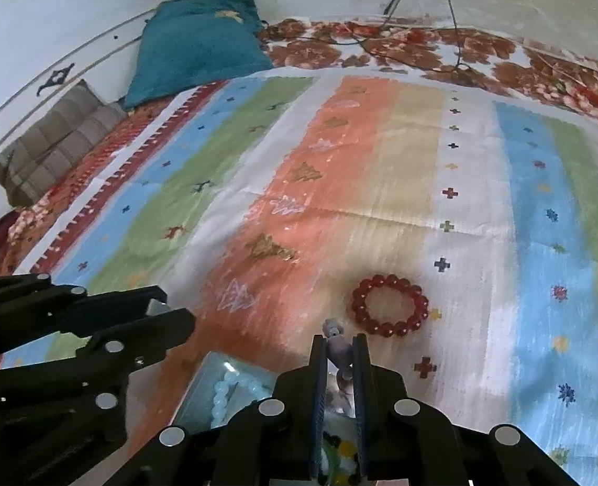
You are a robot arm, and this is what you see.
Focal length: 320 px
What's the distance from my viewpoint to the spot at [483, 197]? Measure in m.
0.351m or so.

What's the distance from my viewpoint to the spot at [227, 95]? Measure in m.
0.665m or so.

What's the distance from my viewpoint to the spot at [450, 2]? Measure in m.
0.654m or so.

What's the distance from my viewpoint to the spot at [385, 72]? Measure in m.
0.626m or so.

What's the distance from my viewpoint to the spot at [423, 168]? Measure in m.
0.402m or so.

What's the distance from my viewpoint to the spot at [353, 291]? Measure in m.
0.300m or so.

